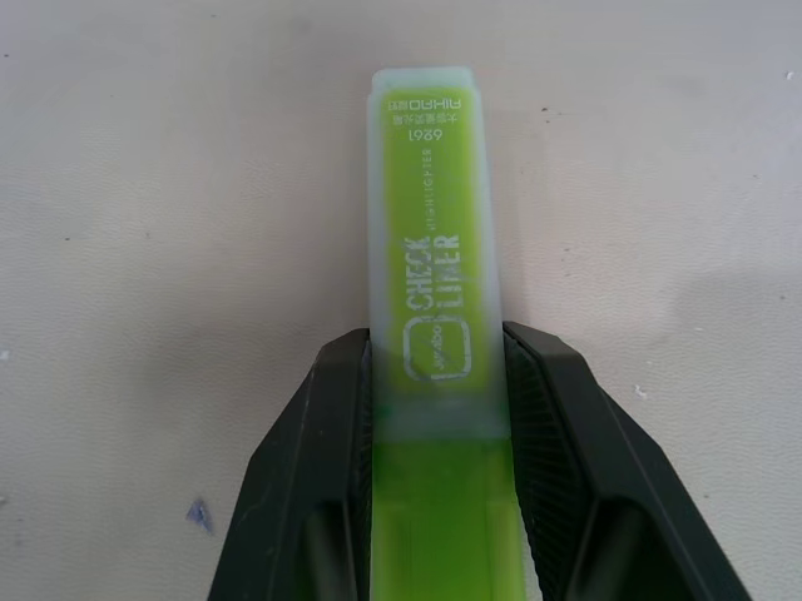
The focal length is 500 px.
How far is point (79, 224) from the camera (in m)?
0.112
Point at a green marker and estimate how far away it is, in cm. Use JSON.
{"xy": [446, 532], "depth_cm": 7.9}
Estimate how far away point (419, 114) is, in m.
0.099
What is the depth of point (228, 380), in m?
0.099
